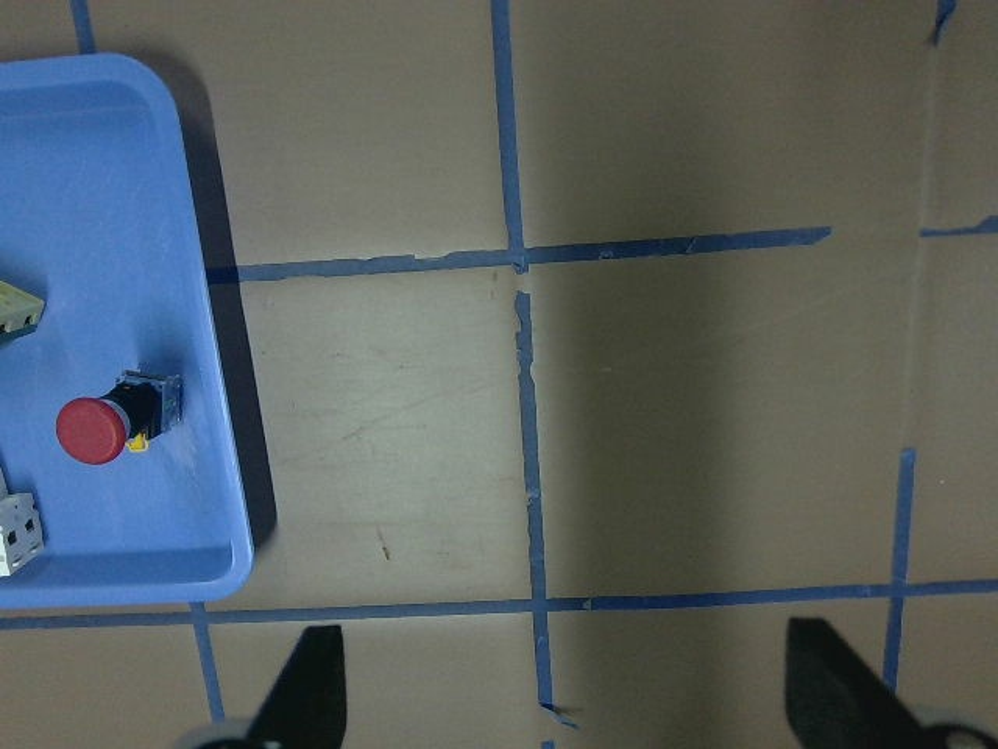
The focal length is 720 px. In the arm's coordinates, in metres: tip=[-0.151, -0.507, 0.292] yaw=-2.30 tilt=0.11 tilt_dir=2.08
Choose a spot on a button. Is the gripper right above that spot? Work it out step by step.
Button: pixel (91, 436)
Going straight down, the gripper lands at: (543, 365)
Gap right in the image ≈ -0.245 m
Gap up in the image ≈ -0.019 m
Image right, in the arm's axes = (cos(yaw), sin(yaw)) = (cos(-2.30), sin(-2.30)) = (-0.666, -0.746)
Image up, in the arm's axes = (-sin(yaw), cos(yaw)) = (0.746, -0.666)
Move = gap right × image right + gap up × image up = -0.245 × (-0.666, -0.746) + (-0.019) × (0.746, -0.666) = (0.149, 0.195) m
Target = tip + move = (-0.151, -0.507) + (0.149, 0.195) = (-0.002, -0.312) m
Distance to move = √(0.149² + 0.195²) = 0.245 m
Lined up (within 0.02 m)? 0.245 ≥ 0.02, so no
